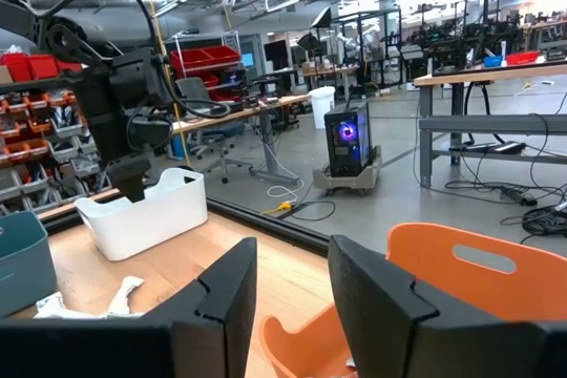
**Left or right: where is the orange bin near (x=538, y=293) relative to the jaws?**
right

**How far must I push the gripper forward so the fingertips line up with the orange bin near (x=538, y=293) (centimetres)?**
roughly 10.7 cm

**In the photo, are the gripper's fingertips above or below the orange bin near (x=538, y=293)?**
above

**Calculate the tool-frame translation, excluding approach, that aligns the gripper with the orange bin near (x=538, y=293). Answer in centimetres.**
right: 19.3 cm, down: 10.0 cm

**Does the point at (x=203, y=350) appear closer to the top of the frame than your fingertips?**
no

